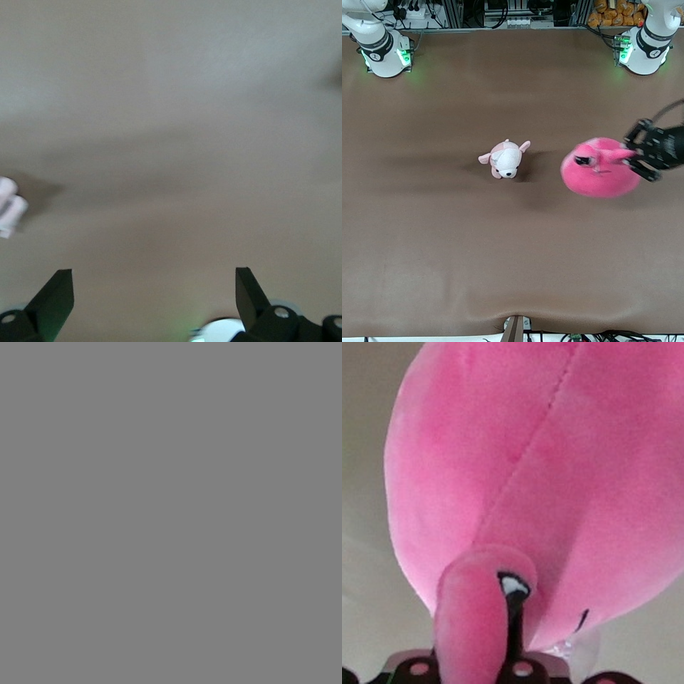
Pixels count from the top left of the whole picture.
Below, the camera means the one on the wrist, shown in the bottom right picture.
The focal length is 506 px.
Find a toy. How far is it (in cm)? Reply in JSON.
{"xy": [579, 431], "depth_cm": 15.3}
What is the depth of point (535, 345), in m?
0.16
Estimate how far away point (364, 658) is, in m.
1.29
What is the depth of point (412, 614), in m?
1.03
